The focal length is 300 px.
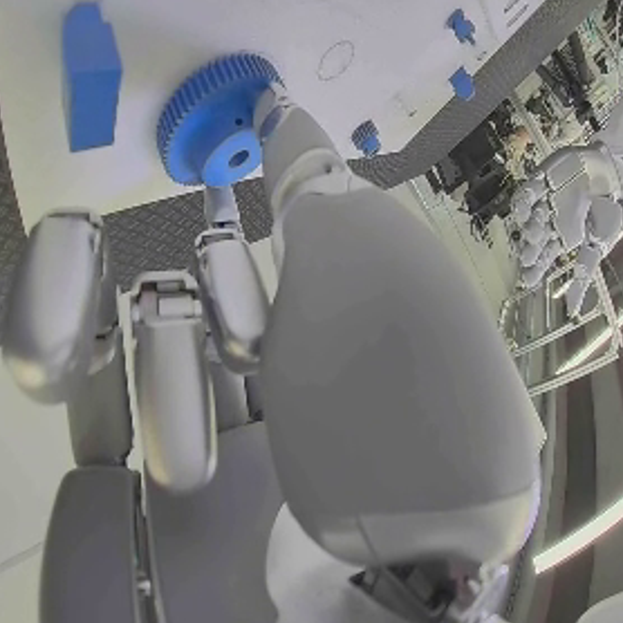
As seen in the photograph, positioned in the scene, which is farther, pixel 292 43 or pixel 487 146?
pixel 487 146

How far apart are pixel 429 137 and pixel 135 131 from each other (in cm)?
43.8

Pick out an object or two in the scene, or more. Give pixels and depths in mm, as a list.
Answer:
- blue gear [218, 119]: 102 mm

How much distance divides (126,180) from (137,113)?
0.038 m

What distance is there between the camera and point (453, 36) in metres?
0.176

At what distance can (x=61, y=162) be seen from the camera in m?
0.085

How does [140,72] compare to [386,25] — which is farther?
[386,25]

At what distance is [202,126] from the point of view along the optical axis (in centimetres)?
10.0

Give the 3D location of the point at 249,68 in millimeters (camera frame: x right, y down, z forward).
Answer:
(-23, -71, 95)

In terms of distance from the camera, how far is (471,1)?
14.3cm

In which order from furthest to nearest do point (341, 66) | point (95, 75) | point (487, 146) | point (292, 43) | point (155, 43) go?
point (487, 146)
point (341, 66)
point (292, 43)
point (155, 43)
point (95, 75)

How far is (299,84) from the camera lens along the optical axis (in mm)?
134

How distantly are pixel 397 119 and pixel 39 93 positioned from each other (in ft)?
0.944

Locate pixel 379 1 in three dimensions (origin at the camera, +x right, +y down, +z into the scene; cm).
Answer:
(3.3, -11.1, 10.5)

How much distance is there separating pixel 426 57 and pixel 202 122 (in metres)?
0.181

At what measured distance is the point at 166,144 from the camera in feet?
0.319

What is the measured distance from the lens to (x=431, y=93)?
254 millimetres

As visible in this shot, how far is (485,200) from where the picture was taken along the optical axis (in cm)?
175.2
